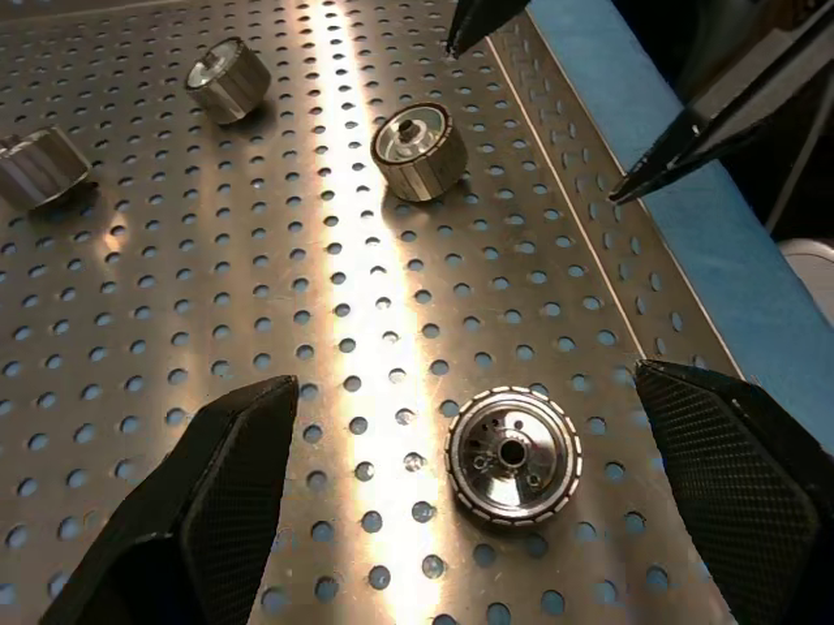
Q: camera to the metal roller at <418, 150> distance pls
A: approx. 20cm
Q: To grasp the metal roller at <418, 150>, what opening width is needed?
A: approx. 3cm
